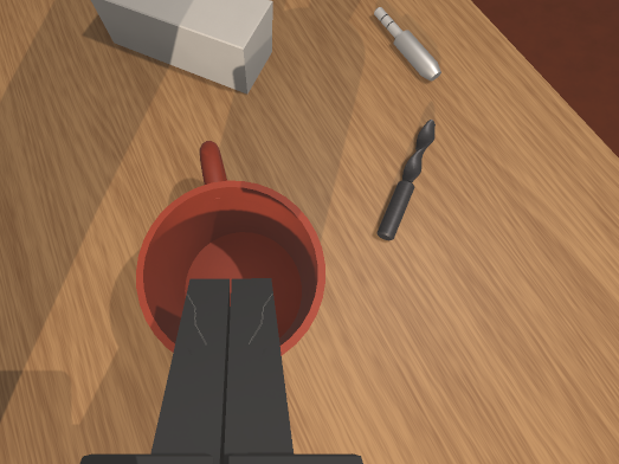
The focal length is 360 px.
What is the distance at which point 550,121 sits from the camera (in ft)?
0.875

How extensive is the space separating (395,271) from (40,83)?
0.290m

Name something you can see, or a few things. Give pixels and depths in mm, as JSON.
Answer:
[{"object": "mug", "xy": [231, 247], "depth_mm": 216}, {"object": "plug", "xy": [410, 47], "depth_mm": 260}, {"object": "block", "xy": [185, 20], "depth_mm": 208}]

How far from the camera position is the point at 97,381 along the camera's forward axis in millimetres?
190

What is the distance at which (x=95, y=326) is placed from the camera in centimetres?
19.7

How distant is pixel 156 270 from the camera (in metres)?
0.151

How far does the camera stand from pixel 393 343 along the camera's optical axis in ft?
0.712

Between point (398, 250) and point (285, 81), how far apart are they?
0.463ft

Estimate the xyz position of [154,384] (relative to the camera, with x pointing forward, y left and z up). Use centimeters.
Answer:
(19.4, 9.0, -8.7)

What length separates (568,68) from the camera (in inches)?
47.25

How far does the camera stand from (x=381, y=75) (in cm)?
26.5

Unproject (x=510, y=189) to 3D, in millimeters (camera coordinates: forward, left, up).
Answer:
(250, -120, 27)

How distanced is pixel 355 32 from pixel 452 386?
9.56 inches

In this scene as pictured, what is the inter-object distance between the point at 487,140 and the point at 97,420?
0.965 ft

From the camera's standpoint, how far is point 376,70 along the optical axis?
0.871 feet
